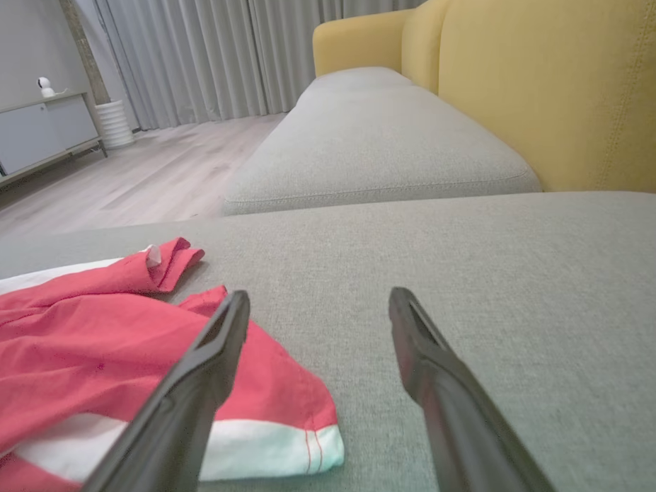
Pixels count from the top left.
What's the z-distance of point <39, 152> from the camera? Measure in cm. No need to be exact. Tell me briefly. Point <39, 152> appears at a camera distance of 217 cm.
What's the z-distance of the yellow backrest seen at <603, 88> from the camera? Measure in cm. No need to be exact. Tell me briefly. The yellow backrest seen at <603, 88> appears at a camera distance of 47 cm.
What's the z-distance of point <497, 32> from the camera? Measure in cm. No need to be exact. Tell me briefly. Point <497, 32> appears at a camera distance of 80 cm.
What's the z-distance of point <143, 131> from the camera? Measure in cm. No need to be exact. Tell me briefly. Point <143, 131> appears at a camera distance of 376 cm.
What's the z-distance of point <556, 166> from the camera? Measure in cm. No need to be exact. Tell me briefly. Point <556, 166> appears at a camera distance of 57 cm.
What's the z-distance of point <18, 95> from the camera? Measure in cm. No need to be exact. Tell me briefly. Point <18, 95> appears at a camera distance of 234 cm.
